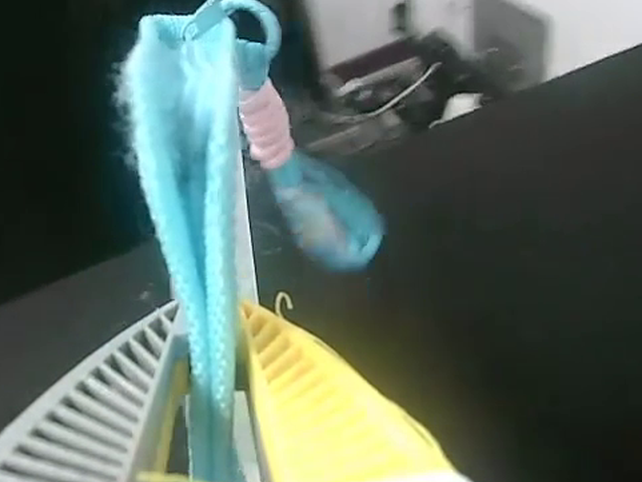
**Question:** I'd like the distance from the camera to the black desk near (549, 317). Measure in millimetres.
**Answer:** 386 millimetres

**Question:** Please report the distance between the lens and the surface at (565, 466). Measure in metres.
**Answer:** 0.308 metres

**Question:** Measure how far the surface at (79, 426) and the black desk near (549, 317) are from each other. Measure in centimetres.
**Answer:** 34.6 centimetres

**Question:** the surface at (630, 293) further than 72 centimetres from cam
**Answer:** no

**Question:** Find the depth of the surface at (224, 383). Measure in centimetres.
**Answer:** 11.7 centimetres

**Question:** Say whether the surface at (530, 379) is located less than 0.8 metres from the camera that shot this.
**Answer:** yes

